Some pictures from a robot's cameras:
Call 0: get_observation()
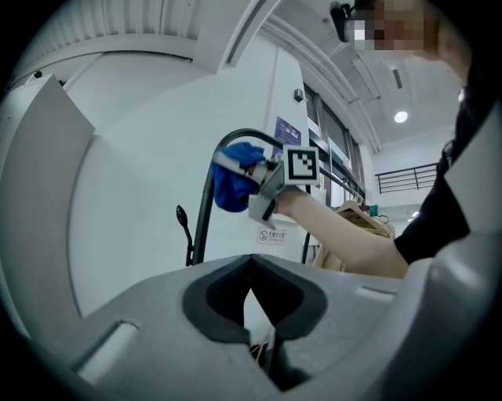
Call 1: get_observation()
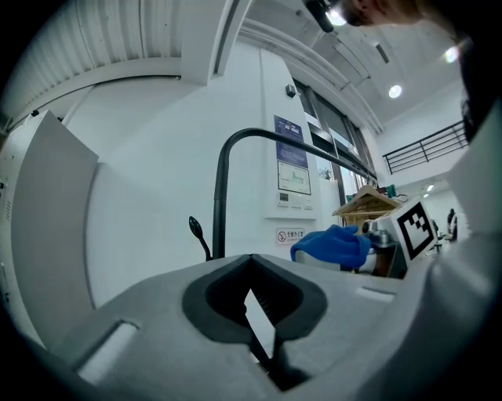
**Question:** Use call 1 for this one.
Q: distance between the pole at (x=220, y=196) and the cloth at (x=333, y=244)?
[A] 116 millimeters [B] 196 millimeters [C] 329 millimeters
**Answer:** [B]

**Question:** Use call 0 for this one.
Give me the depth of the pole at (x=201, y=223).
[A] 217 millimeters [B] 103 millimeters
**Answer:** [A]

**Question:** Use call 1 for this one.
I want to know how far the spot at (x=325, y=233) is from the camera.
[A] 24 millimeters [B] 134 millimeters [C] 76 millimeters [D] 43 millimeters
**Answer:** [B]

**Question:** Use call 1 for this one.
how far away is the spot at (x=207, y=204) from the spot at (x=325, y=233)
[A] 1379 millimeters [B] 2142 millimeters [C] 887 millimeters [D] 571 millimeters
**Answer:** [D]

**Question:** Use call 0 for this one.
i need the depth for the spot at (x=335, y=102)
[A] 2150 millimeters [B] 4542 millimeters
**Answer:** [A]

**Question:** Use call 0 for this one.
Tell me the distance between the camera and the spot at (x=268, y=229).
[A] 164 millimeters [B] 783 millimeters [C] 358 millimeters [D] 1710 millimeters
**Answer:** [B]

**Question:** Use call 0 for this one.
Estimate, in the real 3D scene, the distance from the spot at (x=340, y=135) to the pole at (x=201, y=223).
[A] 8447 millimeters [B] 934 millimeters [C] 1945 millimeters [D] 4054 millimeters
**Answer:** [D]

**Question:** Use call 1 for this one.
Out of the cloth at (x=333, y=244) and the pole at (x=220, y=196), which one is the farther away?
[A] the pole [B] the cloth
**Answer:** [A]

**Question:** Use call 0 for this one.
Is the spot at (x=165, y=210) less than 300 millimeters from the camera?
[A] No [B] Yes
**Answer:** [A]

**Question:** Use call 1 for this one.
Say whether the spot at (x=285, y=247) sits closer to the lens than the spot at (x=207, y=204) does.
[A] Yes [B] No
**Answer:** [B]

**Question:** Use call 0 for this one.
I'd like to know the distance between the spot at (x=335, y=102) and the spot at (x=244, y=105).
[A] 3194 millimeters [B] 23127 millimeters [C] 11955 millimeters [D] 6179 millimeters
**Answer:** [A]

